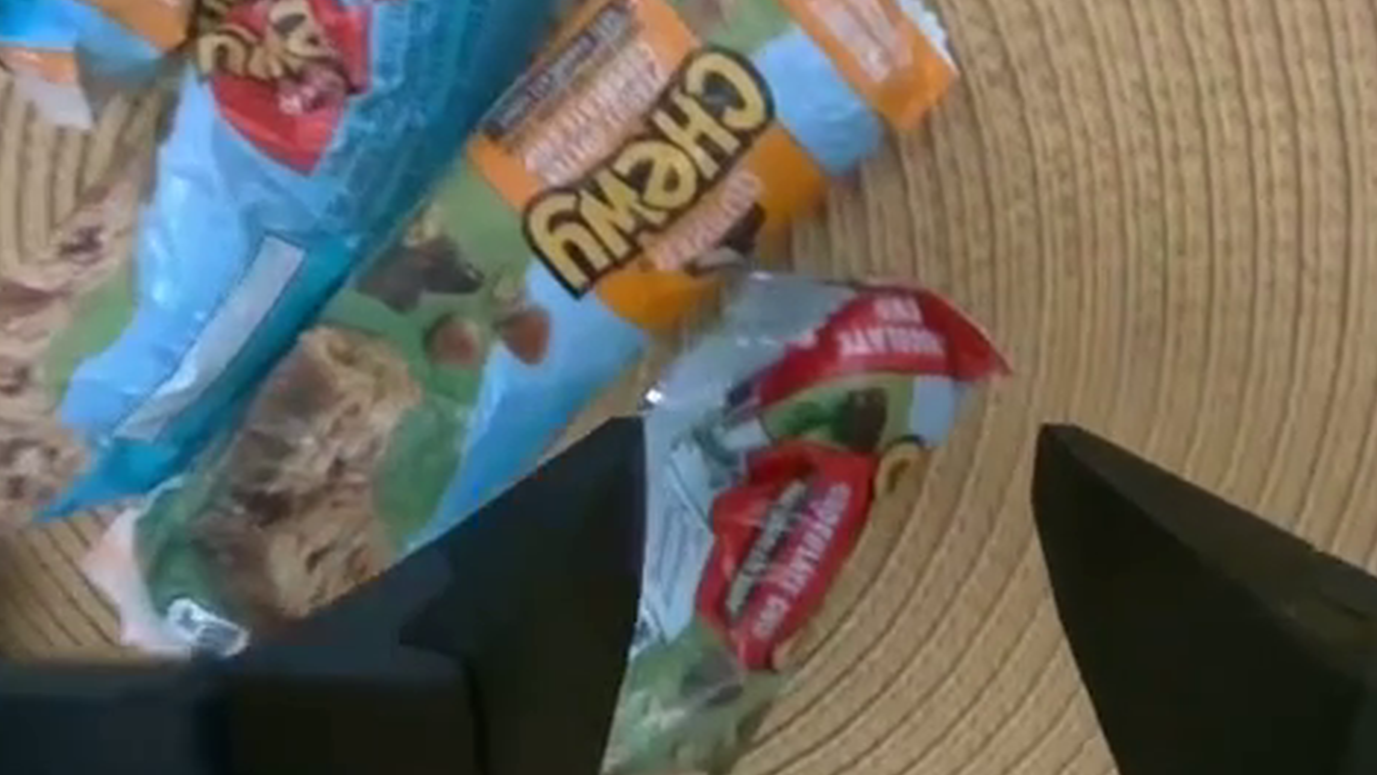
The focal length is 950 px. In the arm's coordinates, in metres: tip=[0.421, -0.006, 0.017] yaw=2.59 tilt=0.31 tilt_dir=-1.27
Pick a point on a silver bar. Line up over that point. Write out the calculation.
Silver bar: at (800, 468)
Going straight down, the gripper lands at: (847, 460)
Offset right in the image ~ -0.005 m
Offset up in the image ~ -0.001 m
Image right, in the arm's axes = (cos(yaw), sin(yaw)) = (cos(2.59), sin(2.59)) = (-0.852, 0.524)
Image up, in the arm's axes = (-sin(yaw), cos(yaw)) = (-0.524, -0.852)
Move = offset right * image right + offset up * image up = -0.005 * (-0.852, 0.524) + (-0.001) * (-0.524, -0.852) = (0.005, -0.002) m
Goal = tip + move = (0.421, -0.006) + (0.005, -0.002) = (0.426, -0.008) m
Length of the move = sqrt(0.005**2 + (-0.002)**2) = 0.005 m
Lined up to begin with (within 0.02 m)? 0.005 < 0.02, so yes
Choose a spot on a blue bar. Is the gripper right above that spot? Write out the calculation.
Blue bar: at (623, 174)
Going straight down, the gripper lands at: (847, 460)
Offset right in the image ~ -0.027 m
Offset up in the image ~ 0.033 m
Image right, in the arm's axes = (cos(yaw), sin(yaw)) = (cos(2.59), sin(2.59)) = (-0.852, 0.524)
Image up, in the arm's axes = (-sin(yaw), cos(yaw)) = (-0.524, -0.852)
Move = offset right * image right + offset up * image up = -0.027 * (-0.852, 0.524) + 0.033 * (-0.524, -0.852) = (0.006, -0.042) m
Goal = tip + move = (0.421, -0.006) + (0.006, -0.042) = (0.427, -0.048) m
Length of the move = sqrt(0.006**2 + (-0.042)**2) = 0.042 m
Lined up (within 0.02 m)? 0.042 >= 0.02, so no
